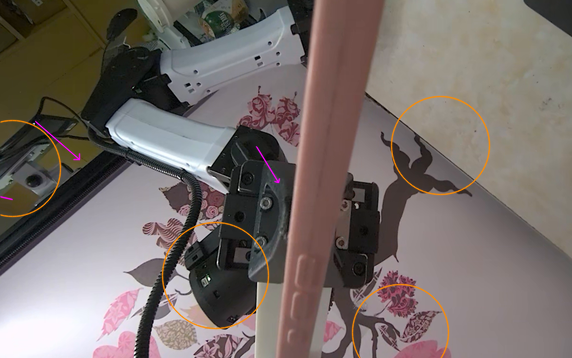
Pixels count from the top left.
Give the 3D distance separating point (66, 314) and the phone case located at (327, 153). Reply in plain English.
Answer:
The phone case located at (327, 153) lies at a distance from point (66, 314) of about 778 mm.
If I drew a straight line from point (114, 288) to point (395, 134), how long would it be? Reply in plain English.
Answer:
The actual distance between point (114, 288) and point (395, 134) is close to 664 mm.
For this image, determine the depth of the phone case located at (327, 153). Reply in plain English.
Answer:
The phone case located at (327, 153) sits 74 mm from the camera.
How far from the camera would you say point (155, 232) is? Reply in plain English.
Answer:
The photo places point (155, 232) at a depth of 721 mm.
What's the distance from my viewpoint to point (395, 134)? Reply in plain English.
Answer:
The distance between the lens and point (395, 134) is 743 mm.
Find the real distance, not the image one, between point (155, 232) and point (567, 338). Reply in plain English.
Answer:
A straight line from point (155, 232) to point (567, 338) would be 884 mm long.
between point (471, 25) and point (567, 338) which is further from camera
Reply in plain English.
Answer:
Seen from the camera, of point (471, 25) and point (567, 338) the further one is point (567, 338).
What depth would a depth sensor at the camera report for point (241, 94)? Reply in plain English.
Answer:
The depth of point (241, 94) is 799 mm.
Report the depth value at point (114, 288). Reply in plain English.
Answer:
Point (114, 288) appears at a camera distance of 697 mm.
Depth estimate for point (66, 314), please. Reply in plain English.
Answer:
Judging by eye, point (66, 314) is 692 mm from the camera.
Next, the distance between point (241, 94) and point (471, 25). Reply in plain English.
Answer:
The 3D distance between point (241, 94) and point (471, 25) comes to 544 mm.
